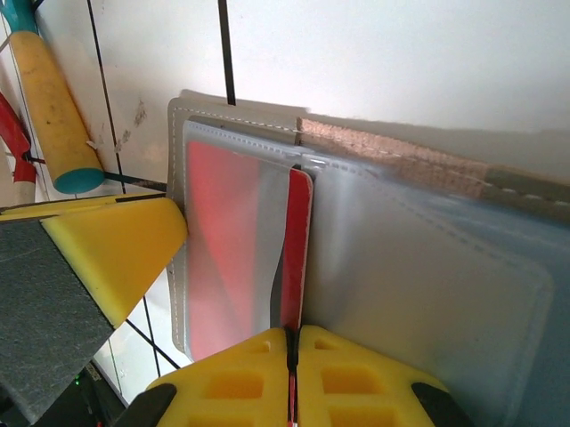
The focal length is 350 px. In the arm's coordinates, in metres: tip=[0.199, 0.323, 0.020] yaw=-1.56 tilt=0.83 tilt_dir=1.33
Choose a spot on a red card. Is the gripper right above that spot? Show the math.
Red card: pixel (298, 241)
Where the gripper would land: (305, 339)
Error right in the picture ≈ -0.001 m
Error up in the picture ≈ 0.029 m
Picture right, in the arm's axes = (cos(yaw), sin(yaw)) = (cos(-1.56), sin(-1.56)) = (0.011, -1.000)
Picture up, in the arm's axes = (-sin(yaw), cos(yaw)) = (1.000, 0.011)
Move = error right × picture right + error up × picture up = -0.001 × (0.011, -1.000) + 0.029 × (1.000, 0.011) = (0.029, 0.001) m
Target = tip + move = (0.199, 0.323) + (0.029, 0.001) = (0.228, 0.324) m
Distance to move = √(0.029² + 0.001²) = 0.029 m
Lined up (within 0.02 m)? 0.029 ≥ 0.02, so no
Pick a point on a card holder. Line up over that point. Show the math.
Card holder: pixel (419, 268)
Where the gripper would land: (305, 339)
Error right in the picture ≈ 0.029 m
Error up in the picture ≈ 0.031 m
Picture right, in the arm's axes = (cos(yaw), sin(yaw)) = (cos(-1.56), sin(-1.56)) = (0.011, -1.000)
Picture up, in the arm's axes = (-sin(yaw), cos(yaw)) = (1.000, 0.011)
Move = error right × picture right + error up × picture up = 0.029 × (0.011, -1.000) + 0.031 × (1.000, 0.011) = (0.031, -0.029) m
Target = tip + move = (0.199, 0.323) + (0.031, -0.029) = (0.230, 0.294) m
Distance to move = √(0.031² + (-0.029)²) = 0.042 m
Already lined up (within 0.02 m)? 0.042 ≥ 0.02, so no
